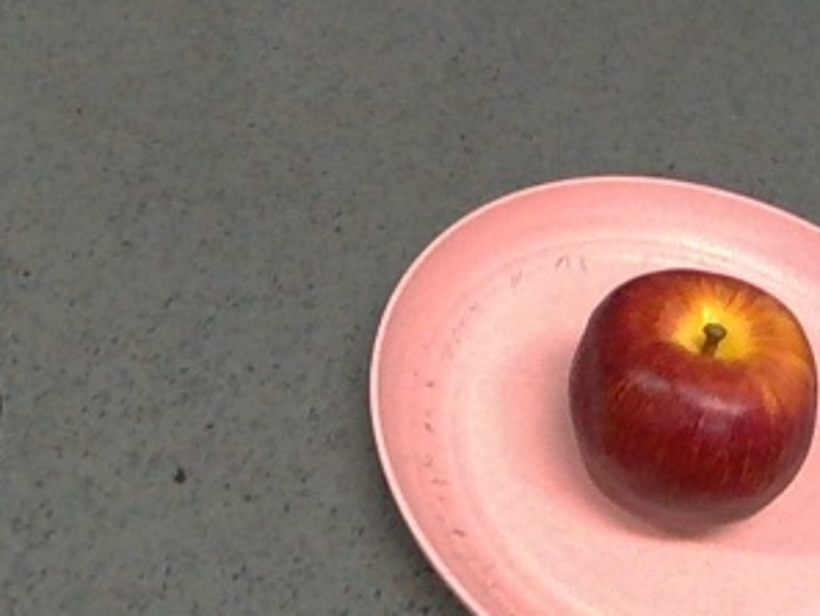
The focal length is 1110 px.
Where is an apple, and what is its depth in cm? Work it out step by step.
Position in the image: (691, 388)
Endpoints: (692, 272), (692, 528)
Apparent size = 528 - 272 = 256 px
Actual size ≈ 8.1 cm
Distance = focal length * actual size / apparent size = 1110 * 8.1 / 256 = 35.1 cm
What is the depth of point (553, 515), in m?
0.371
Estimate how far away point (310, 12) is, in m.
0.602
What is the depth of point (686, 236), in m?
0.463
